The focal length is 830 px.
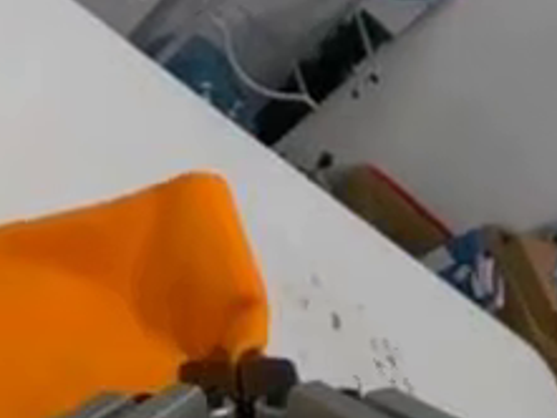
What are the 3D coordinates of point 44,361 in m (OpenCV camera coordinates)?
(-0.084, 0.054, 0.292)

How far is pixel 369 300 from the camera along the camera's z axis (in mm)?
601

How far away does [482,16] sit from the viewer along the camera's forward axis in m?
2.06

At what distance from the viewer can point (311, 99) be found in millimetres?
1803

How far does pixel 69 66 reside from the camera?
483mm

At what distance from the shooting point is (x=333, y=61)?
75.49 inches

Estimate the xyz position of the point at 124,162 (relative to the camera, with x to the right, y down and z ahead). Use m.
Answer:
(-0.089, -0.027, 0.468)

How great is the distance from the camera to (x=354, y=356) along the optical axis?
1.758 feet

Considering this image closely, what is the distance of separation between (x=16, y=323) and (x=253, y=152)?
1.091 feet

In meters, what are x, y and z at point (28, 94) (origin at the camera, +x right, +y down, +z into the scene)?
(-0.135, -0.062, 0.434)

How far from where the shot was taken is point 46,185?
39.9 centimetres

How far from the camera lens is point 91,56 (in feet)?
1.68

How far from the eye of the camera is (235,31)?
6.606 feet
